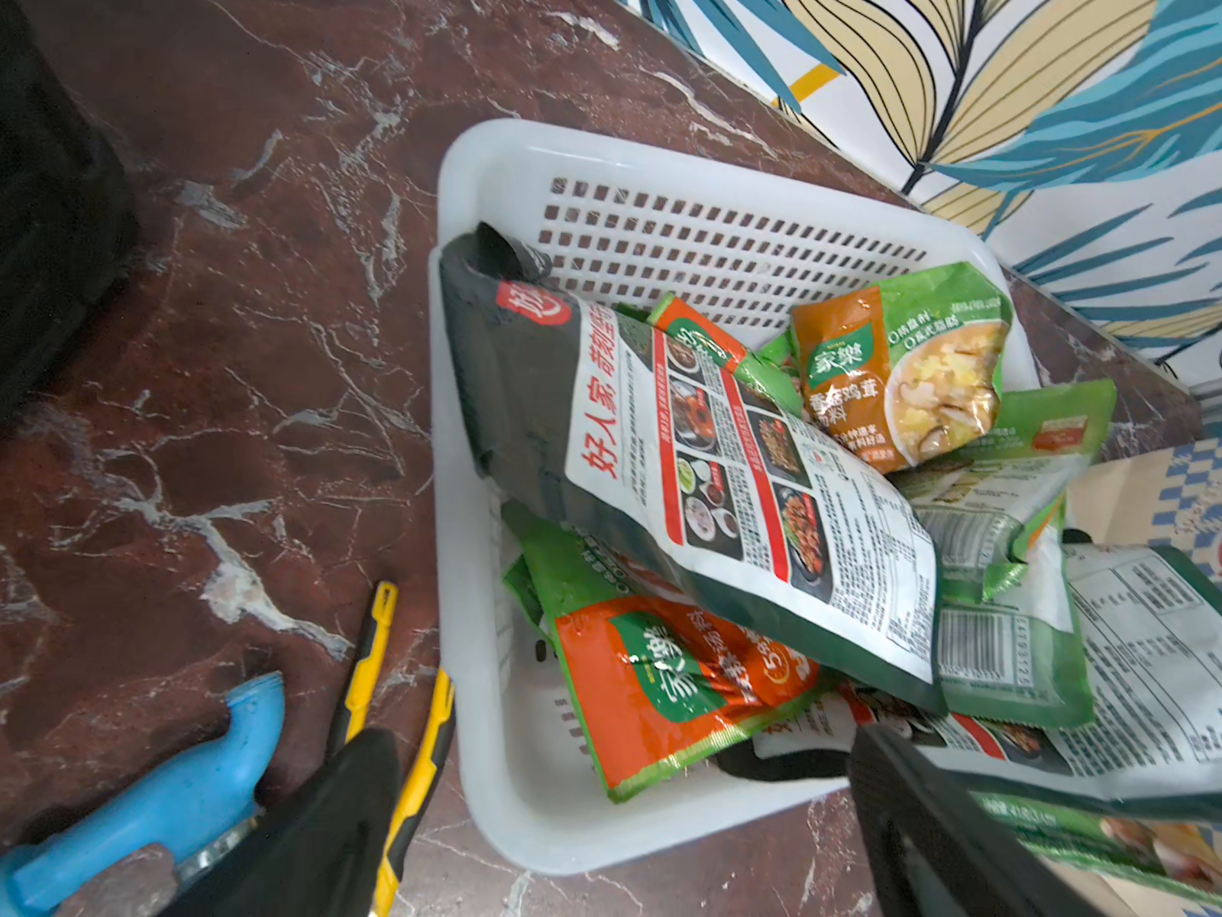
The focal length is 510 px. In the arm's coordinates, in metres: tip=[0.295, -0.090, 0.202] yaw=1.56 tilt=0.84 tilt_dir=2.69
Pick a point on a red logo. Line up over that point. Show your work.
Red logo: pixel (535, 303)
Spot straight below the gripper: (512, 687)
Gap right in the image ~ -0.004 m
Gap up in the image ~ 0.120 m
Image right, in the arm's axes = (cos(yaw), sin(yaw)) = (cos(1.56), sin(1.56)) = (0.011, 1.000)
Image up, in the arm's axes = (-sin(yaw), cos(yaw)) = (-1.000, 0.011)
Move = gap right * image right + gap up * image up = -0.004 * (0.011, 1.000) + 0.120 * (-1.000, 0.011) = (-0.120, -0.003) m
Goal = tip + move = (0.295, -0.090) + (-0.120, -0.003) = (0.175, -0.093) m
Distance to move = sqrt((-0.120)**2 + (-0.003)**2) = 0.120 m
Lined up before moving (within 0.02 m)? 0.120 >= 0.02, so no
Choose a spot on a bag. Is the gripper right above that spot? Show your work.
Bag: pixel (632, 444)
Spot straight below the gripper: (512, 687)
Gap right in the image ~ 0.028 m
Gap up in the image ~ 0.073 m
Image right, in the arm's axes = (cos(yaw), sin(yaw)) = (cos(1.56), sin(1.56)) = (0.011, 1.000)
Image up, in the arm's axes = (-sin(yaw), cos(yaw)) = (-1.000, 0.011)
Move = gap right * image right + gap up * image up = 0.028 * (0.011, 1.000) + 0.073 * (-1.000, 0.011) = (-0.073, 0.029) m
Goal = tip + move = (0.295, -0.090) + (-0.073, 0.029) = (0.222, -0.061) m
Distance to move = sqrt((-0.073)**2 + 0.029**2) = 0.079 m
Lined up (within 0.02 m)? 0.079 >= 0.02, so no
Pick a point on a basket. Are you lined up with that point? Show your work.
Basket: pixel (647, 221)
Spot straight below the gripper: (512, 687)
Gap right in the image ~ 0.065 m
Gap up in the image ~ 0.207 m
Image right, in the arm's axes = (cos(yaw), sin(yaw)) = (cos(1.56), sin(1.56)) = (0.011, 1.000)
Image up, in the arm's axes = (-sin(yaw), cos(yaw)) = (-1.000, 0.011)
Move = gap right * image right + gap up * image up = 0.065 * (0.011, 1.000) + 0.207 * (-1.000, 0.011) = (-0.206, 0.067) m
Goal = tip + move = (0.295, -0.090) + (-0.206, 0.067) = (0.089, -0.023) m
Distance to move = sqrt((-0.206)**2 + 0.067**2) = 0.217 m
Lined up (within 0.02 m)? 0.217 >= 0.02, so no
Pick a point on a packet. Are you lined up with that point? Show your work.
Packet: pixel (901, 345)
Spot straight below the gripper: (512, 687)
Gap right in the image ~ 0.234 m
Gap up in the image ~ 0.170 m
Image right, in the arm's axes = (cos(yaw), sin(yaw)) = (cos(1.56), sin(1.56)) = (0.011, 1.000)
Image up, in the arm's axes = (-sin(yaw), cos(yaw)) = (-1.000, 0.011)
Move = gap right * image right + gap up * image up = 0.234 * (0.011, 1.000) + 0.170 * (-1.000, 0.011) = (-0.167, 0.236) m
Goal = tip + move = (0.295, -0.090) + (-0.167, 0.236) = (0.128, 0.146) m
Distance to move = sqrt((-0.167)**2 + 0.236**2) = 0.289 m
Lined up (within 0.02 m)? 0.289 >= 0.02, so no
